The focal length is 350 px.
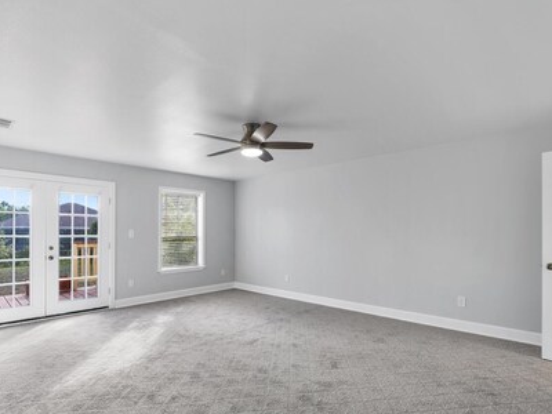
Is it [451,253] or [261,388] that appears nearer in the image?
[261,388]

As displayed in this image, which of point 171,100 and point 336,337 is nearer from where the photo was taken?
point 171,100

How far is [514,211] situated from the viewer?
14.0ft

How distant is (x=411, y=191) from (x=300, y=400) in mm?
3537

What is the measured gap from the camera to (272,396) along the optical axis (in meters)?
2.63

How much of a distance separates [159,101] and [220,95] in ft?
1.88

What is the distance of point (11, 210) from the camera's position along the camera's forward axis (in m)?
4.75

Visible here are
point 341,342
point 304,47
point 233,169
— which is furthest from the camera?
point 233,169

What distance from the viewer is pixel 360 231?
18.6 ft

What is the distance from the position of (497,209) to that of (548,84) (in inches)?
69.3

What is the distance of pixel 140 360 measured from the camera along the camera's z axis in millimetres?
3341

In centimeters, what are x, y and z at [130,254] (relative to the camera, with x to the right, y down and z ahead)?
(-253, 84, 591)

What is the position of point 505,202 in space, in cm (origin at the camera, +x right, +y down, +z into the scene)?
(274, -3, 434)

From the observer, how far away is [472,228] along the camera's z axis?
457 cm

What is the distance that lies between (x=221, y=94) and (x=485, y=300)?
13.0ft

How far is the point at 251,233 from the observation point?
7.39 m

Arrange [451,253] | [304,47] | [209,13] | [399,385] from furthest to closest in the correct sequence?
[451,253] > [399,385] > [304,47] > [209,13]

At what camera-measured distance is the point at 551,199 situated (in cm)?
364

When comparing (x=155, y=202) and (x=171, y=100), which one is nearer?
(x=171, y=100)

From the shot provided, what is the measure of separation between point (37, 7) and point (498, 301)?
5.12 meters

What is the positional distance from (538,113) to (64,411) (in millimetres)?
4996

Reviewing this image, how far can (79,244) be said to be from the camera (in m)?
5.38

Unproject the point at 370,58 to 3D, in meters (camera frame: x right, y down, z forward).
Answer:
(0.64, -1.00, 2.53)
